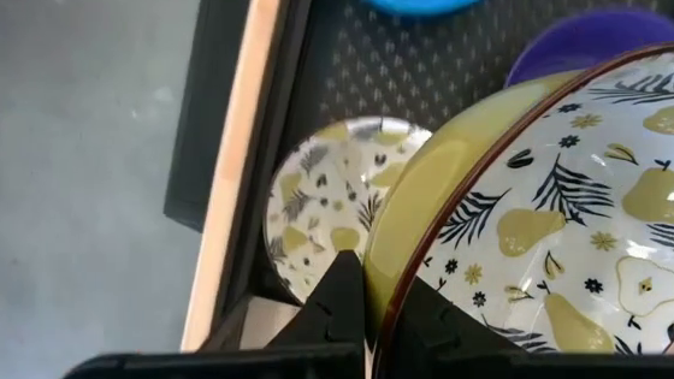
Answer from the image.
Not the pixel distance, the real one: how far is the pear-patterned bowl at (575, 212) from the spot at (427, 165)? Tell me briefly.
Around 80 millimeters.
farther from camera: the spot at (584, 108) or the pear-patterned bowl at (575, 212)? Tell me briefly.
The pear-patterned bowl at (575, 212) is deeper.
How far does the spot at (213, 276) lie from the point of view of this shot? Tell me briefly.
It's roughly 267 millimeters from the lens.
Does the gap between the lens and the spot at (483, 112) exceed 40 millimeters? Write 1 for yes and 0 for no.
1
